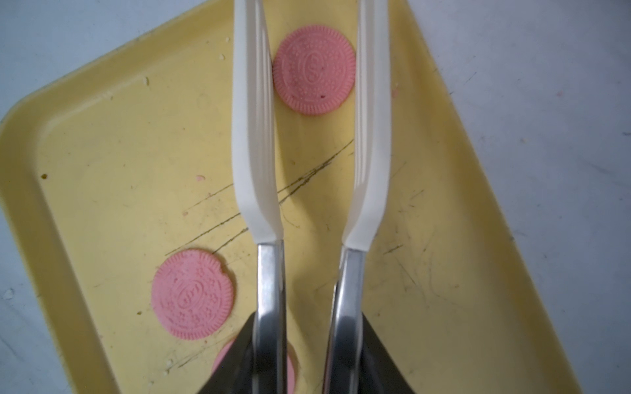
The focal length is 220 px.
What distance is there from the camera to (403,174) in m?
0.11

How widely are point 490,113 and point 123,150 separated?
0.20 meters

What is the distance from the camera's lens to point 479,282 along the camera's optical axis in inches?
4.40

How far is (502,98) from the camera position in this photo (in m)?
0.12

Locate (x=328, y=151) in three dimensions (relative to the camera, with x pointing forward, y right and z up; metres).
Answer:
(0.115, 0.011, 0.022)

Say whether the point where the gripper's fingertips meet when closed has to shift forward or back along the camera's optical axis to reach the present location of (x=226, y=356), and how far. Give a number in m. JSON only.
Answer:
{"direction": "back", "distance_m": 0.022}

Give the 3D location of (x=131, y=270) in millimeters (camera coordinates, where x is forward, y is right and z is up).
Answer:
(119, -95, -37)

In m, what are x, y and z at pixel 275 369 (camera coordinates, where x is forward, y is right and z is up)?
(0.068, -0.010, -0.050)

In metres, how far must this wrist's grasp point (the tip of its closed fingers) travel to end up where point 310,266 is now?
0.03

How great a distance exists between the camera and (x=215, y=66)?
117 mm

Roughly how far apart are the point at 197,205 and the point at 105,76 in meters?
0.08

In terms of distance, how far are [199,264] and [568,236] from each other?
19.0 centimetres

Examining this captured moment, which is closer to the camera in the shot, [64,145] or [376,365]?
[376,365]

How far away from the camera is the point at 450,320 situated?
0.368 ft

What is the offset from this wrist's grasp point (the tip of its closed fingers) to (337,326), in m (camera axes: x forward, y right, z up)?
(-0.027, 0.009, 0.013)

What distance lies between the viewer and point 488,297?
0.366 ft

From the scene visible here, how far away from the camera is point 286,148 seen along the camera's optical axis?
116mm

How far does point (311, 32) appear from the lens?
0.377 feet

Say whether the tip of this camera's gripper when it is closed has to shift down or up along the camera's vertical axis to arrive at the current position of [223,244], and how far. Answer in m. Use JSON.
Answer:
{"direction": "up", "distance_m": 0.027}

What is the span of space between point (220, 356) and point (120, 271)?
2.72 inches

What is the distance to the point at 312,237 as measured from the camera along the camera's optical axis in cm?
11.5

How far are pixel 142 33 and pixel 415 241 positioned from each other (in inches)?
7.18

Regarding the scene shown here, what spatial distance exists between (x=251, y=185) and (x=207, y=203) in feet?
0.22

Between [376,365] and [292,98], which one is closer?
[376,365]
